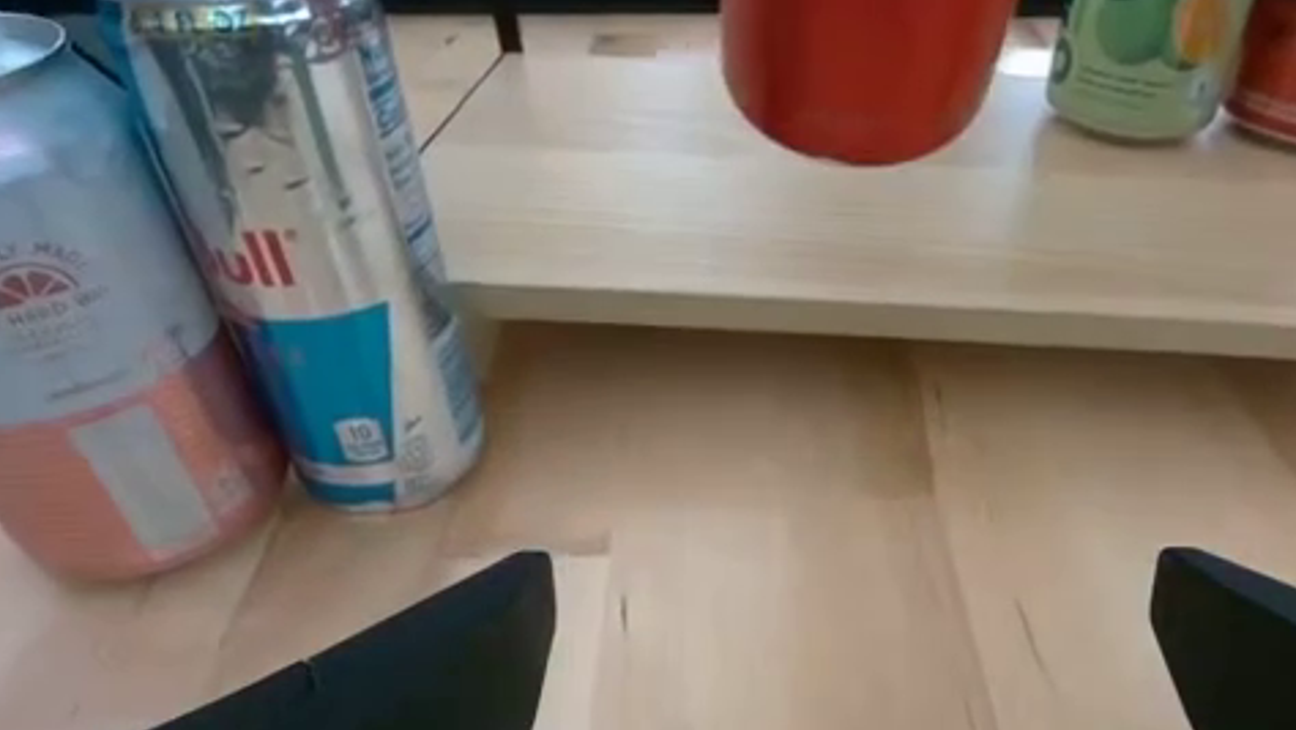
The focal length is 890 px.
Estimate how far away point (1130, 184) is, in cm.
31.6
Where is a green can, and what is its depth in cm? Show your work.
Pixel: (1146, 31)
Edge pixels: (1056, 36), (1229, 36)
Apparent span = 1229 - 1056 = 173 px
Actual span ≈ 5.9 cm
Depth = focal length · actual span / apparent span = 890 · 5.9 / 173 = 30.4 cm
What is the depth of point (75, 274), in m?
0.18
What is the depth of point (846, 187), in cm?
31.0
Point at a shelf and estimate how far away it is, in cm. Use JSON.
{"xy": [1010, 244], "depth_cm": 28.1}
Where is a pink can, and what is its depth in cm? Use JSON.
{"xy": [77, 343], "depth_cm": 18.3}
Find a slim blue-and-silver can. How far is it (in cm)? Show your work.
Pixel: (310, 233)
Edge pixels: (196, 256), (420, 167)
Apparent span = √((420 - 196)² + (256 - 167)²) = 241 px
Actual span ≈ 5.2 cm
Depth = focal length · actual span / apparent span = 890 · 5.2 / 241 = 19.2 cm
